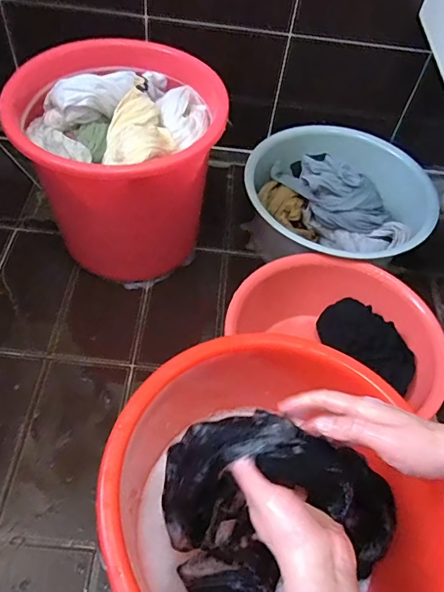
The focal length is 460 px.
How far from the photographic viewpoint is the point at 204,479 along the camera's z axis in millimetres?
403

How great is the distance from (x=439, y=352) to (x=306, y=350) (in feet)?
1.208

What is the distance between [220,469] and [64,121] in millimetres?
626

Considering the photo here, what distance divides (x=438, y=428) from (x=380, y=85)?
0.942 m

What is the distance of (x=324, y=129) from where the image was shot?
104.4 centimetres

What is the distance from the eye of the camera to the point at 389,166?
3.316 ft

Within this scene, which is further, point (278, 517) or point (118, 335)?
point (118, 335)

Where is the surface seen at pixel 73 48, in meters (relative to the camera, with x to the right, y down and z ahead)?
(-0.271, -0.449, 0.864)

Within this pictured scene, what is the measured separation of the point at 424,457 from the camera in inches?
13.99

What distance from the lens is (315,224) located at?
3.169 feet

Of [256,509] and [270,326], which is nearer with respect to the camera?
[256,509]

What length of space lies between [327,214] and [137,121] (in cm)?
40.3

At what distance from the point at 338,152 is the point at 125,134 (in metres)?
0.478

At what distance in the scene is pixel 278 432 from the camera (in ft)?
1.324

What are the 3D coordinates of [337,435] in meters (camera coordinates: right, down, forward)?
(0.094, 0.114, 0.373)

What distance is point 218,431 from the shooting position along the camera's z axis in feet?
1.427

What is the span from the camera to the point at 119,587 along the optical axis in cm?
36.7

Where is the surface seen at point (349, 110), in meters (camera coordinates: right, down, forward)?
(0.303, -0.441, 1.141)

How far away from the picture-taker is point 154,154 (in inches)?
27.98

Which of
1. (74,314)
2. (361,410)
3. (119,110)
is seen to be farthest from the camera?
(74,314)

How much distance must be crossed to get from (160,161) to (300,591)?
1.914 feet

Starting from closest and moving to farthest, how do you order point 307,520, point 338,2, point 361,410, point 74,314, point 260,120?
point 307,520
point 361,410
point 74,314
point 338,2
point 260,120

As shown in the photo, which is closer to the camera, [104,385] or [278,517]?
[278,517]
